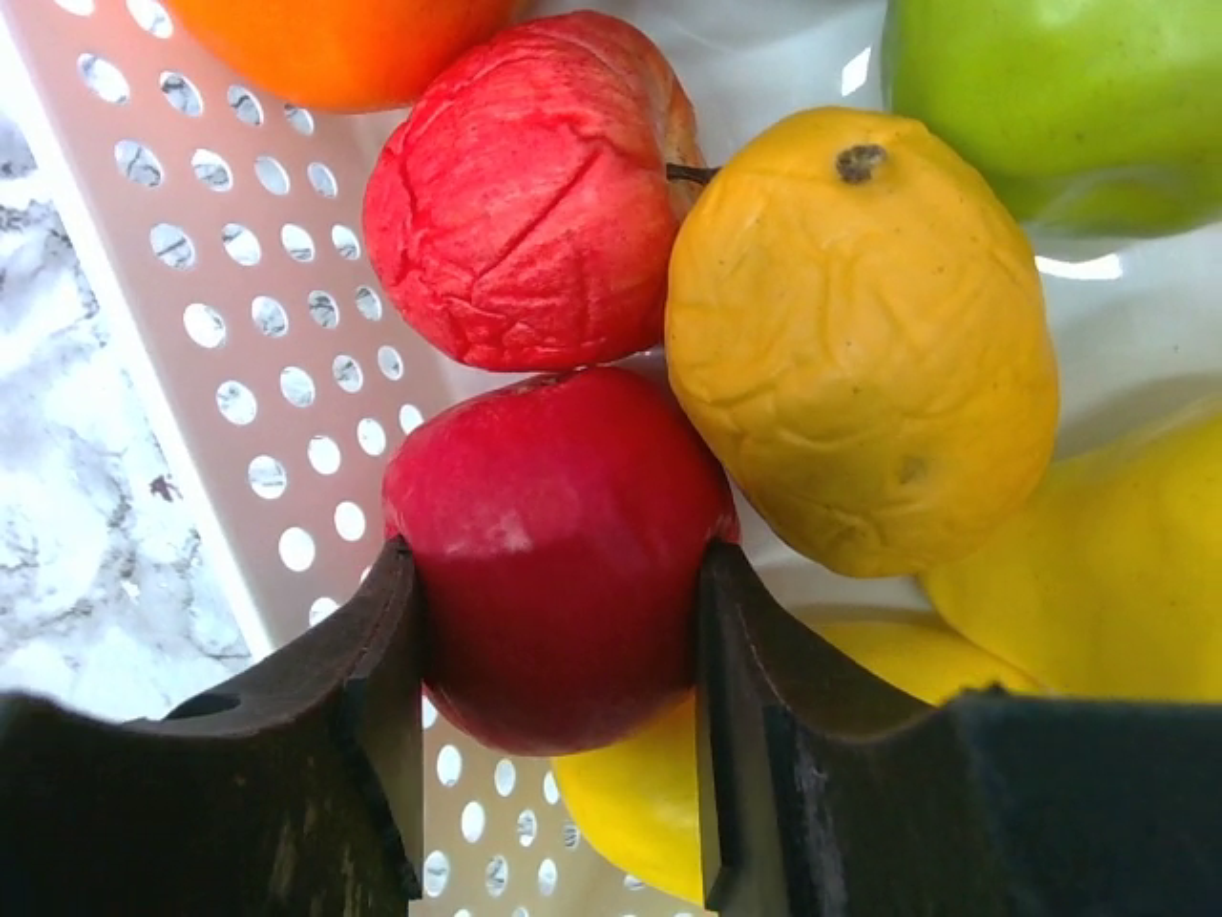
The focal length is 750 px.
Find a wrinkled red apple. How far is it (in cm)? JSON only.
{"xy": [558, 505], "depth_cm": 11.9}
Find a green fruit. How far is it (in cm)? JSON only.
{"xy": [1083, 104], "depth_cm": 9.6}
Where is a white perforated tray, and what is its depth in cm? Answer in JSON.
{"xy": [210, 201], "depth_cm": 14.3}
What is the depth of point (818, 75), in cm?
15.4
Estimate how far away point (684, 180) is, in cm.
13.2
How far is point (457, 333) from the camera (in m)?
0.136
